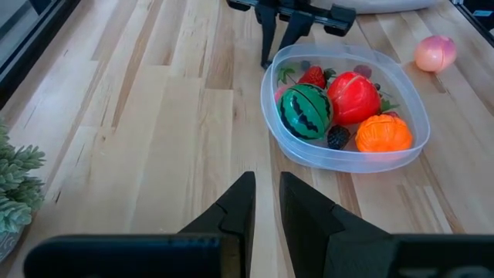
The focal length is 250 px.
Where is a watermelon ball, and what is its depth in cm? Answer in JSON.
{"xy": [306, 111], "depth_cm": 23.8}
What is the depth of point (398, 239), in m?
0.036
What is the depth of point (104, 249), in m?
0.035
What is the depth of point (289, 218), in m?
0.088
